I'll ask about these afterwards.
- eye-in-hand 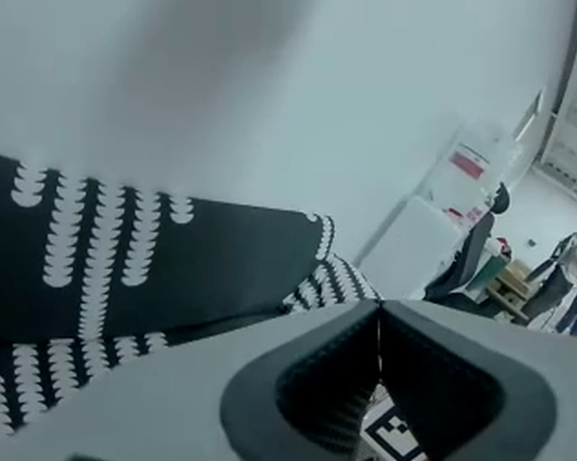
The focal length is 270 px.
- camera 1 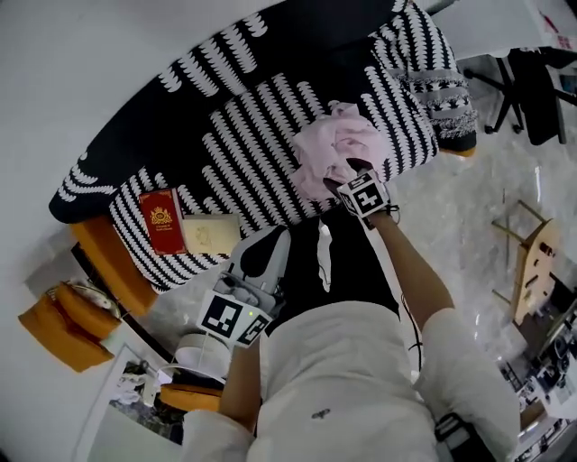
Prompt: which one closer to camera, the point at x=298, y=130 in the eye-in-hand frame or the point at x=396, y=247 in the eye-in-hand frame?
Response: the point at x=298, y=130 in the eye-in-hand frame

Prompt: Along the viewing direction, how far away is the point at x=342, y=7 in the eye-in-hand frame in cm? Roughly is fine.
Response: 43 cm

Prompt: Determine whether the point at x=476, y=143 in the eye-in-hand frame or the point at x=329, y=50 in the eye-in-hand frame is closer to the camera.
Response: the point at x=329, y=50 in the eye-in-hand frame

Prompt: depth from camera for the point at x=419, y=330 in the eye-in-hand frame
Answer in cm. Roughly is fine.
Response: 8 cm

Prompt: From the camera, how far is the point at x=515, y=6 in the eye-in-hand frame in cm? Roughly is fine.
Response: 63 cm

